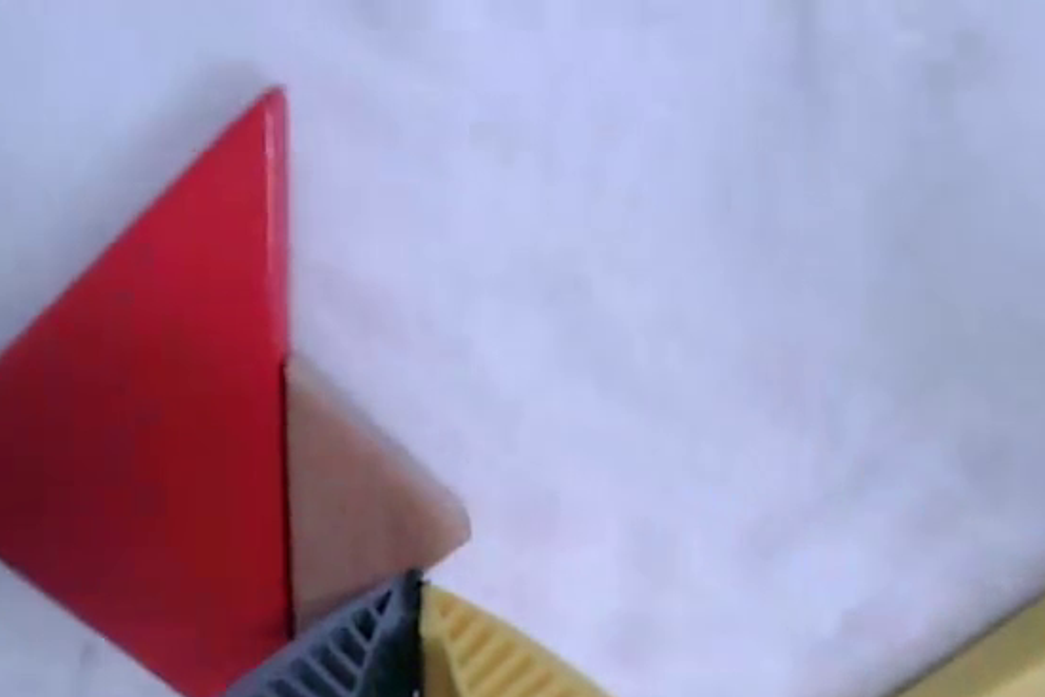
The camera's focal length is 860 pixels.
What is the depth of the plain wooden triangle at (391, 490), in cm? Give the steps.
Actual size ≈ 2.0 cm
Edges: (290, 494), (447, 488)
Size in the image = √((447 - 290)² + (494 - 488)²) = 157 px
Distance from the camera = focal length · actual size / size in the image = 860 · 2.0 / 157 = 11.0 cm
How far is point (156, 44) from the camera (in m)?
0.090
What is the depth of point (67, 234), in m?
0.100
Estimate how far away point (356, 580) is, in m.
0.116
